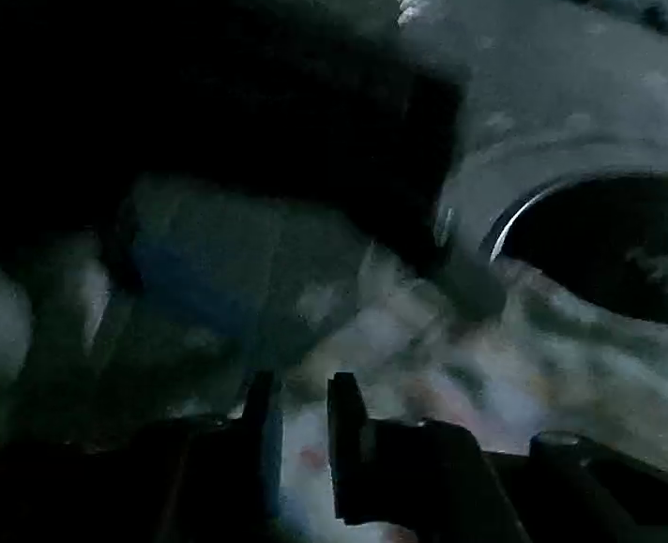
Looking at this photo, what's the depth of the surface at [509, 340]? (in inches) 9.9 inches.
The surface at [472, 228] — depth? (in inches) 13.4 inches.
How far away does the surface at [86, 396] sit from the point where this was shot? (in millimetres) 248 millimetres.
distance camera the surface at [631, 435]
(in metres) 0.210 metres.
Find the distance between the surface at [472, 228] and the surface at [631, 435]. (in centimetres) 15.3 centimetres.
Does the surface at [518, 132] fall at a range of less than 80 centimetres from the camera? Yes.
